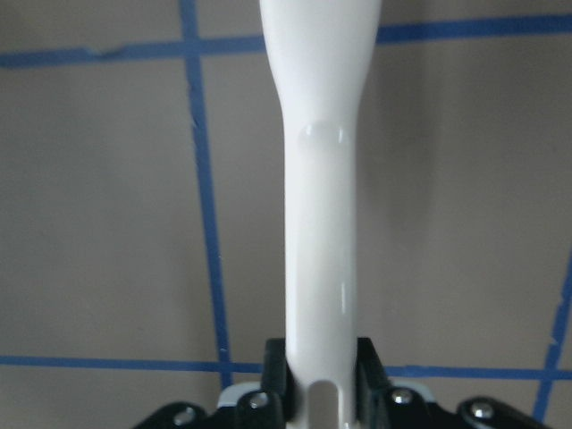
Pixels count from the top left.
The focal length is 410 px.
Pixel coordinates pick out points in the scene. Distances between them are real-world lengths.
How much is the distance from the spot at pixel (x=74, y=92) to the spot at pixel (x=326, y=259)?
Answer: 0.210 metres
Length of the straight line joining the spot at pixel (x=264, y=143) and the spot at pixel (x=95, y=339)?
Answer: roughly 0.213 metres
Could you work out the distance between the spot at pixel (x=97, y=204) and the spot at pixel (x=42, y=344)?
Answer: Approximately 0.143 metres.
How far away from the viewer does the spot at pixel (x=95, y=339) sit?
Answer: Maybe 0.329 metres.
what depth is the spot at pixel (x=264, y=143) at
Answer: The spot at pixel (x=264, y=143) sits about 0.258 metres away.
